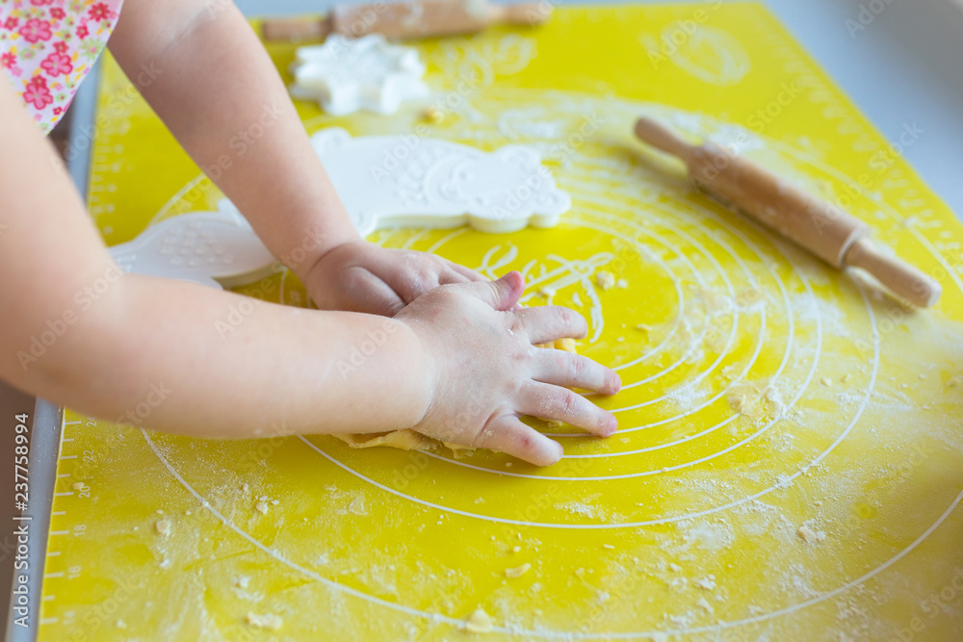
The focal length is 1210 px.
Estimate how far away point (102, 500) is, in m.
0.56
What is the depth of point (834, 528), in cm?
55.6
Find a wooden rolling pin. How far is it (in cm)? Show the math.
Position in the image: (792, 213)
Edge pixels: (636, 123), (939, 296)
Apparent size = √((939 - 636)² + (296 - 123)²) = 349 px
Real size ≈ 20.5 cm
Depth = focal length × real size / apparent size = 1210 × 20.5 / 349 = 71.1 cm
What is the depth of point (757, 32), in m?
0.94
